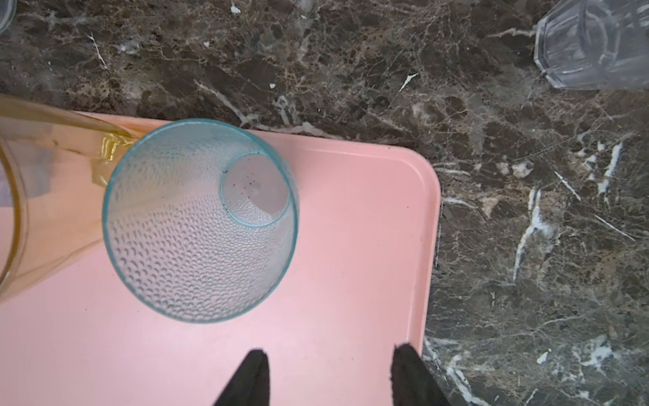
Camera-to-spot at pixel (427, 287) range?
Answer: Its depth is about 248 millimetres.
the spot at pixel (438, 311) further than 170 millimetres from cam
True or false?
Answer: true
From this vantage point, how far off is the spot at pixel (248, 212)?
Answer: Close to 248 millimetres.
